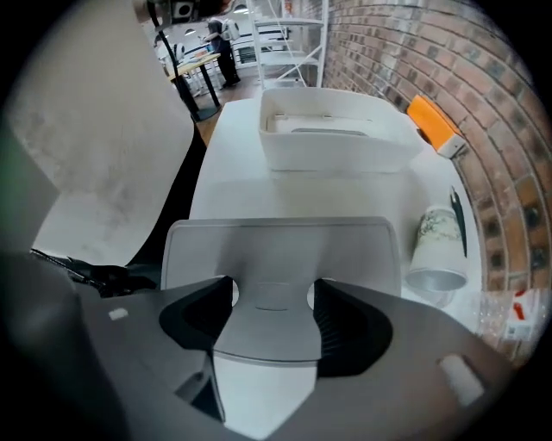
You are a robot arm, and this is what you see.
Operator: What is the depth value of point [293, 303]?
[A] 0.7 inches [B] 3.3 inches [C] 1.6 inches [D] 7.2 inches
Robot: [B]
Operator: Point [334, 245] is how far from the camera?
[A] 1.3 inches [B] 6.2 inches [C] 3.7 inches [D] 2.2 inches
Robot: [C]
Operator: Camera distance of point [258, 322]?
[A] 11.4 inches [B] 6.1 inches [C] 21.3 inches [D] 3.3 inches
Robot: [D]
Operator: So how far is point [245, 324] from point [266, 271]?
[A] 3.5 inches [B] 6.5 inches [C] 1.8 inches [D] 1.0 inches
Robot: [C]
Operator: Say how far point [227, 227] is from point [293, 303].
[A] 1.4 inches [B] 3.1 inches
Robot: [B]
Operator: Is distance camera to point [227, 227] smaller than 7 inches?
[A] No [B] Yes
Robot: [B]
